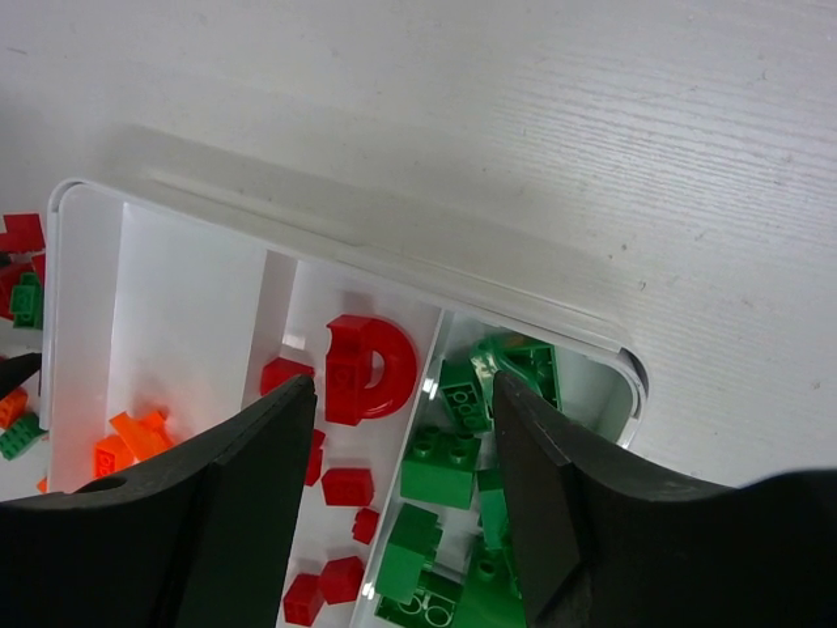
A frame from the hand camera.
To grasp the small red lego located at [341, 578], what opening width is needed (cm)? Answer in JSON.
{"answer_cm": 2.4}
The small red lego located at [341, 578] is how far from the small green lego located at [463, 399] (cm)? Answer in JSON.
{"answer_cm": 13.0}
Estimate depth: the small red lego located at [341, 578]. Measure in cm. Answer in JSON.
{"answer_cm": 27.6}
